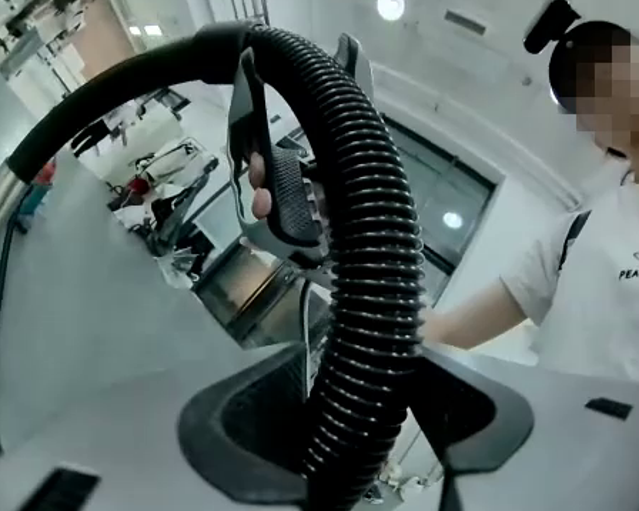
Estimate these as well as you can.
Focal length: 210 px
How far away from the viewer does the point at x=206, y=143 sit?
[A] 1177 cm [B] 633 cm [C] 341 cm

C

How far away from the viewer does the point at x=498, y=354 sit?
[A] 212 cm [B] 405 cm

A

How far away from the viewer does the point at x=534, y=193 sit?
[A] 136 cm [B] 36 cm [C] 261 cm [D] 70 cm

C

